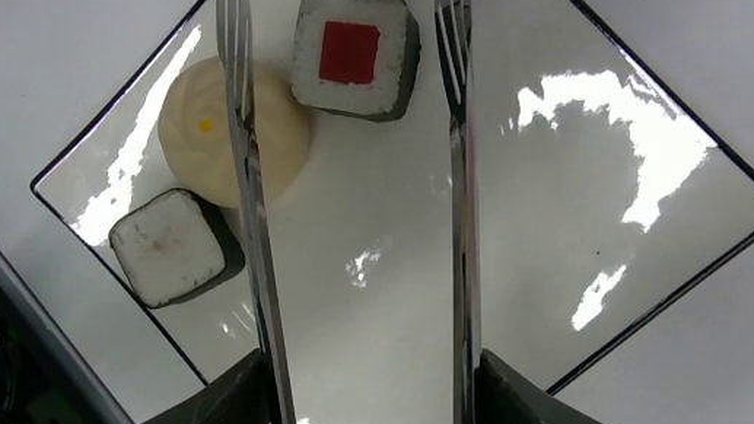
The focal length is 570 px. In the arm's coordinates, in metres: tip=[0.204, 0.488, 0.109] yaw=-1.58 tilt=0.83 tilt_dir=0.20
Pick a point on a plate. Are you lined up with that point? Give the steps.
Plate: pixel (614, 200)
Where the gripper would land if lowered straight down: (418, 322)
Offset right in the picture ~ 0.075 m
Offset up in the picture ~ 0.047 m
Picture right, in the arm's axes = (cos(yaw), sin(yaw)) = (cos(-1.58), sin(-1.58)) = (-0.009, -1.000)
Picture up, in the arm's axes = (-sin(yaw), cos(yaw)) = (1.000, -0.009)
Move = offset right * picture right + offset up * picture up = 0.075 * (-0.009, -1.000) + 0.047 * (1.000, -0.009) = (0.046, -0.075) m
Goal = tip + move = (0.204, 0.488) + (0.046, -0.075) = (0.250, 0.413) m
Length of the move = sqrt(0.046**2 + (-0.075)**2) = 0.088 m
Lined up (within 0.02 m)? 0.088 >= 0.02, so no
